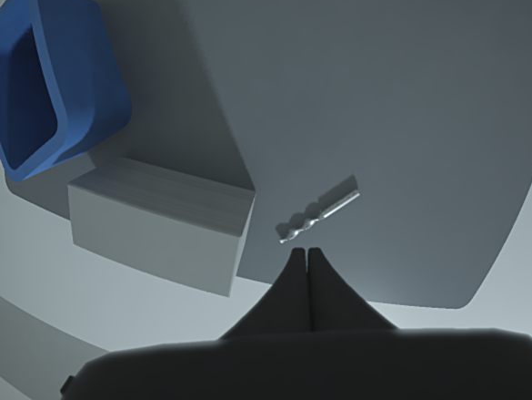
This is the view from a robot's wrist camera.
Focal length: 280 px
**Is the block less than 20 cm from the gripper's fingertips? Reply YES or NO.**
YES

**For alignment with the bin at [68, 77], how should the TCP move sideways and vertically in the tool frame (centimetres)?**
Left: 11.9 cm, then up: 7.6 cm

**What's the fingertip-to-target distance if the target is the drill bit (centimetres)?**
8.6 cm

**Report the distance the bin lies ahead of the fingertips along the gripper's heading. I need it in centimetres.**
2.9 cm

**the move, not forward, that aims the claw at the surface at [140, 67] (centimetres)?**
Left: 10.5 cm, then up: 8.2 cm

